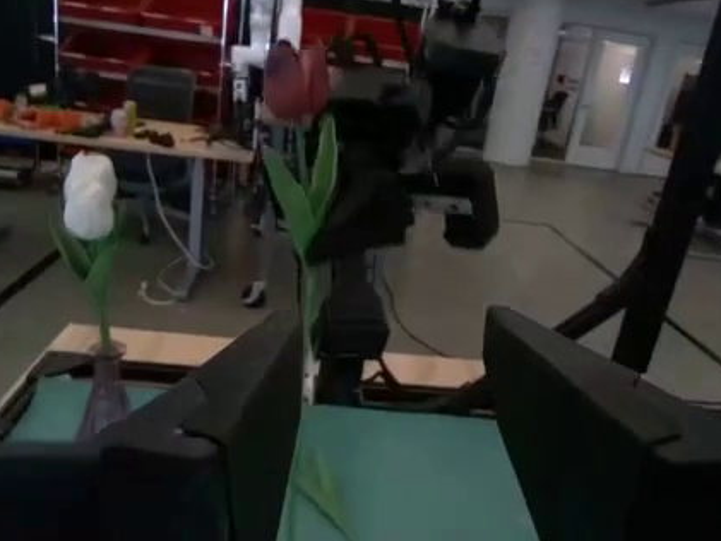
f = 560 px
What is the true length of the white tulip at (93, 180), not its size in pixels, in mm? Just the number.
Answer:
66
